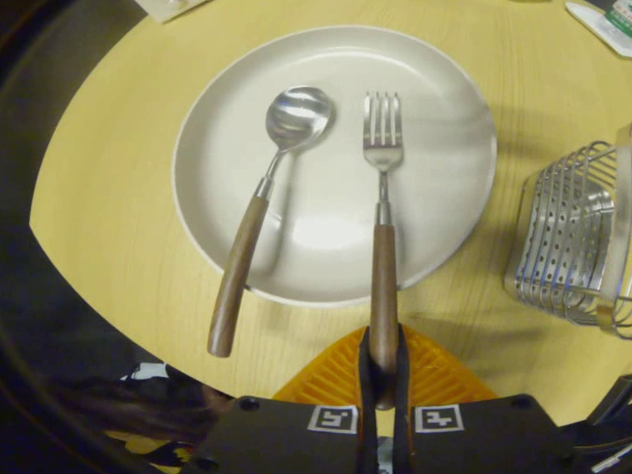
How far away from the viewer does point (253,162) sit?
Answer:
roughly 18.9 centimeters
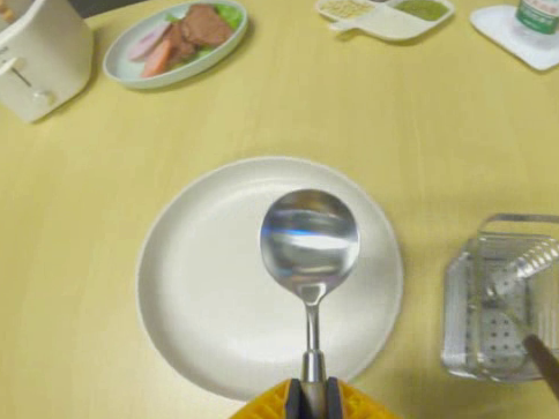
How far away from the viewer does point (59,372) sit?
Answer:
roughly 28.7 centimeters
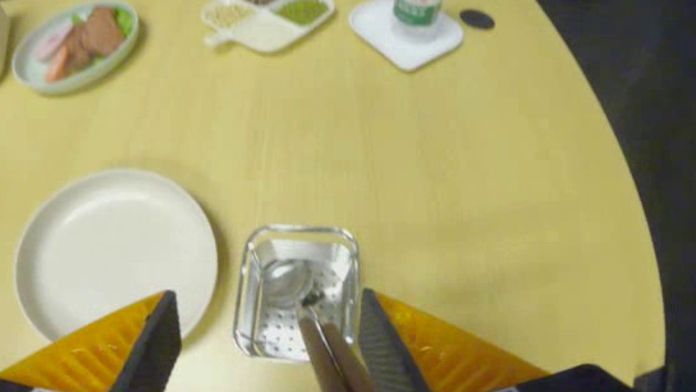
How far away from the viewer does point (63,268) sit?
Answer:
roughly 33.2 centimeters
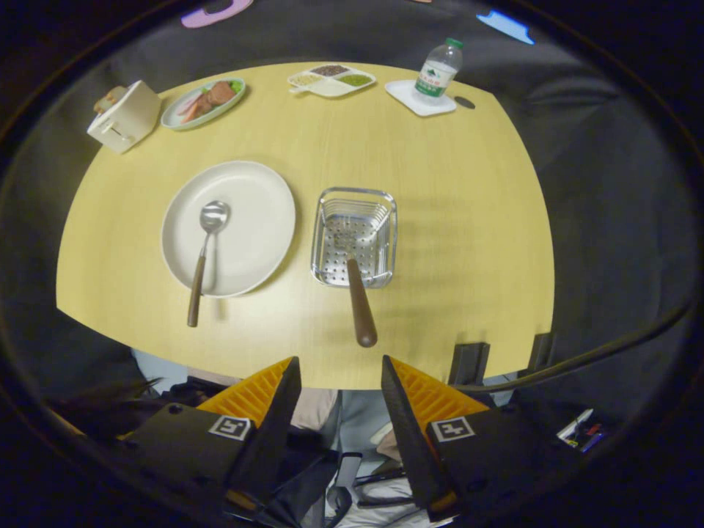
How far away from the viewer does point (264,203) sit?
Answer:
roughly 31.2 centimeters
